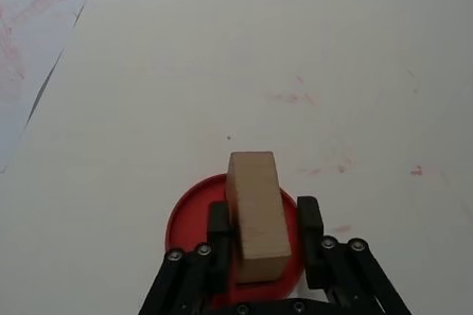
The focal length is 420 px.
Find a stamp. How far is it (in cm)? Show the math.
Location: (256, 216)
Edge pixels: (251, 152), (265, 281)
Size in the image = sqrt((265 - 251)**2 + (281 - 152)**2) = 130 px
Physical size ~ 5.2 cm
Distance from the camera = focal length * physical size / size in the image = 420 * 5.2 / 130 = 16.8 cm
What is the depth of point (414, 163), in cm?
23.1
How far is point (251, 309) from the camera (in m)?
0.111
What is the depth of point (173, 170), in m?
0.210
